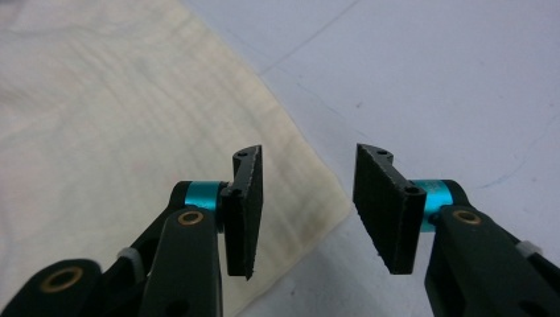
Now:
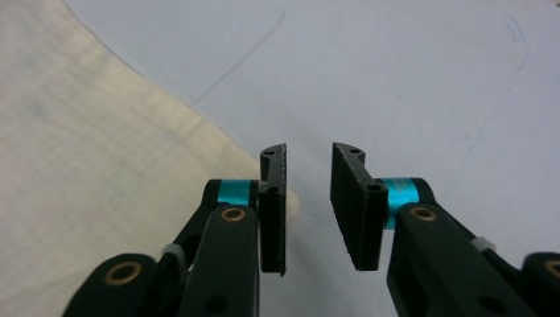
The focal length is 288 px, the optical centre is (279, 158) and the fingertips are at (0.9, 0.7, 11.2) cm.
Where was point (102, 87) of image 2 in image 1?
[199, 58]
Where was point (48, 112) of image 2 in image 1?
[151, 73]
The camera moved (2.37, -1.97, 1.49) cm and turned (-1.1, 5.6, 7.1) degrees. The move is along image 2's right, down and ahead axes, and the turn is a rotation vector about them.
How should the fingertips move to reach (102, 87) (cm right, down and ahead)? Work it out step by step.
Same point in image 1: (199, 58)
Lens distortion: small
With the camera's turn undone = (199, 58) rotated by (1.1, -5.6, -7.1) degrees = (154, 61)
Shift in x = 154 - 102 = 52 px
Pixels from centre = 154 - 279 = -125 px
Depth = (focal length * move right - pixels from centre * move ahead) / shift = (288 * 2.37 - (-125) * 1.49) / 52 = (682.56 - (-186.25)) / 52 = 868.81 / 52 = 16.7 cm
Right of the camera = (x - centre x) * depth / focal length = (102 - 279) * 16.7 / 288 = -10.3 cm
Down from the camera = (y - centre y) * depth / focal length = (87 - 158) * 16.7 / 288 = -4.1 cm
Offset = (right, down, depth) - fingertips = (-10.3, -4.1, 16.7) - (0.9, 0.7, 11.2) = (-11.2, -4.8, 5.5) cm
Is that point where the fingertips would close? no
